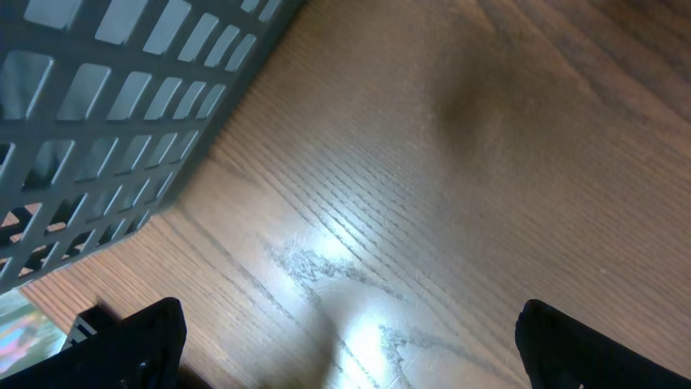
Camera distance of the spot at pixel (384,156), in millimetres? 252 millimetres.
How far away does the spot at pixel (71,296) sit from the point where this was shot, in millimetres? 355 millimetres.
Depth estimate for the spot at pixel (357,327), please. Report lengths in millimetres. 278 millimetres.
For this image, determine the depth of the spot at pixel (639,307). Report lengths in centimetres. 22.5 centimetres.
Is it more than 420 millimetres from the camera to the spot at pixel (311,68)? Nope.
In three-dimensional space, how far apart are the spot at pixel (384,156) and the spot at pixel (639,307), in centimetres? 19.3 centimetres.
